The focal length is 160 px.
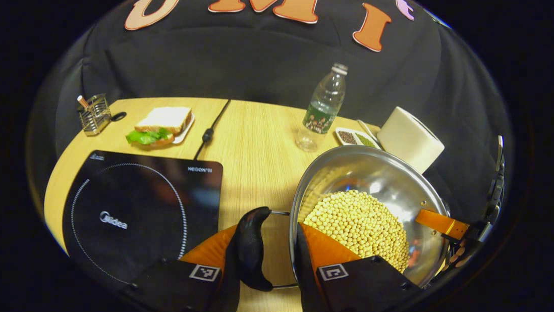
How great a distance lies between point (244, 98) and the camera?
0.552 meters

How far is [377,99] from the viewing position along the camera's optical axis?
57.3 cm

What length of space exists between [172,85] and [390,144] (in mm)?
813

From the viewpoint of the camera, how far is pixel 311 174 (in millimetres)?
154

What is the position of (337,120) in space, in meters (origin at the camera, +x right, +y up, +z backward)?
(0.223, 0.145, -0.553)

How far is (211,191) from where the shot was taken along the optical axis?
186mm

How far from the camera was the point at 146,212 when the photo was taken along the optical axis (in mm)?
131

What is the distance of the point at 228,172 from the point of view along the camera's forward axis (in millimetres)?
270

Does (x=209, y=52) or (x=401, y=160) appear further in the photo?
(x=209, y=52)

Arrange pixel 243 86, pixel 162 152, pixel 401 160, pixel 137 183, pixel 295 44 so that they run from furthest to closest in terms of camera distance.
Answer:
1. pixel 243 86
2. pixel 295 44
3. pixel 162 152
4. pixel 401 160
5. pixel 137 183

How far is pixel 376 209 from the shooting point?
0.671 feet

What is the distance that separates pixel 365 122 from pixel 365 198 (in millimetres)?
588

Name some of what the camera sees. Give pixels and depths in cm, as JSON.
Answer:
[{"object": "black induction cooktop", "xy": [143, 208], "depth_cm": 13.2}]

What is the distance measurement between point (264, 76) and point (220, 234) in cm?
52.6

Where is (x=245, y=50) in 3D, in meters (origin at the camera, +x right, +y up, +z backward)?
(-0.094, 0.381, -0.402)

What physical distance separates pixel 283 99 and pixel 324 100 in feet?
1.013

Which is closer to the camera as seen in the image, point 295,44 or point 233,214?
point 233,214

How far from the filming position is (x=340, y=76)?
0.254 meters
